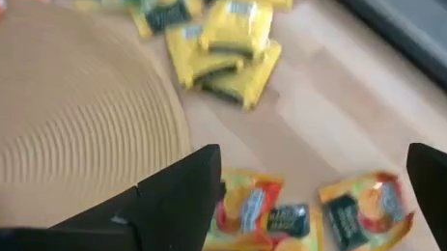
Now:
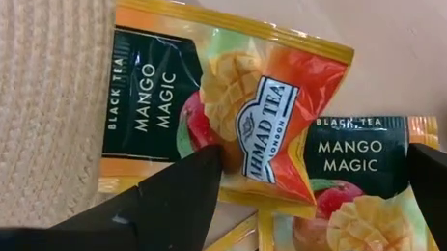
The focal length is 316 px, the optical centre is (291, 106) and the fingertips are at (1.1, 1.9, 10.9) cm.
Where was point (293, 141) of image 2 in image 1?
[263, 214]
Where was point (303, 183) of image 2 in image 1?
[265, 233]
